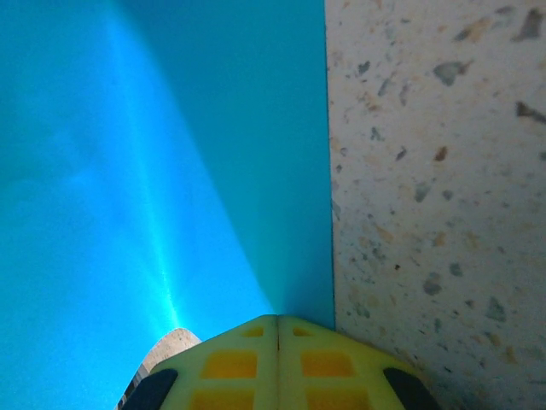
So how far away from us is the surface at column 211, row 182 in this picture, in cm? About 9.9 cm from the camera.
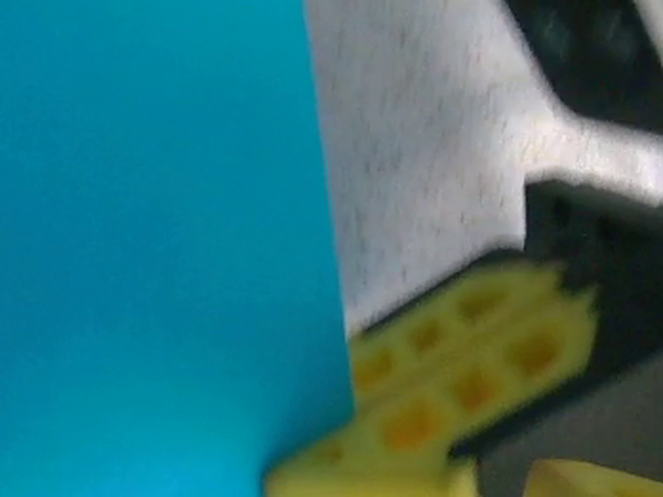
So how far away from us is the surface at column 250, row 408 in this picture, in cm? About 12.8 cm from the camera.
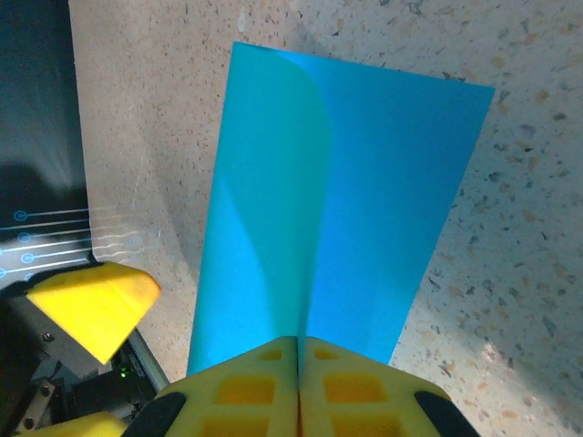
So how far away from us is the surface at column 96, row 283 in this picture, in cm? About 18.5 cm from the camera.
